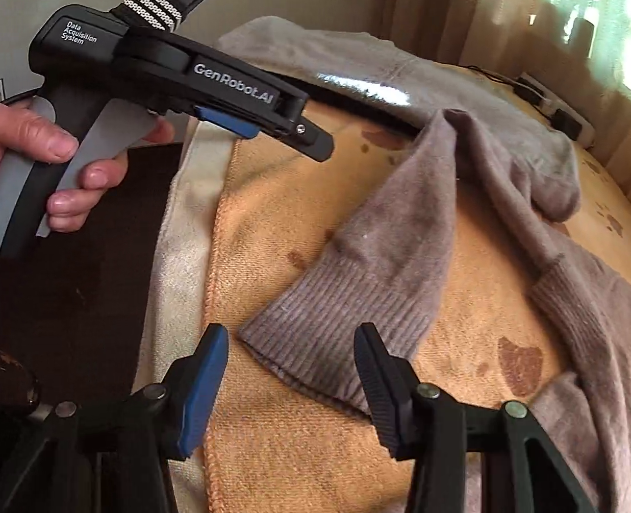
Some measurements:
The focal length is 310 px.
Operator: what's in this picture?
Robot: a grey-brown knit garment lies on an orange cloth with brown paw prints, with gripper jaws in front and a hand holding another gripper device at the upper left.
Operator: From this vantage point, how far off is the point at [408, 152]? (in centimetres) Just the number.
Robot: 19.9
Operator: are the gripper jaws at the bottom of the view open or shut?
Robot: open
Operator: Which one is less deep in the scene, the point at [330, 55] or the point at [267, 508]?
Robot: point at [267, 508]
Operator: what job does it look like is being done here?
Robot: handling a knit garment, maybe folding it
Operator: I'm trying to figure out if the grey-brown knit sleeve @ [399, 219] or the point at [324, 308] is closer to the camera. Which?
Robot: point at [324, 308]
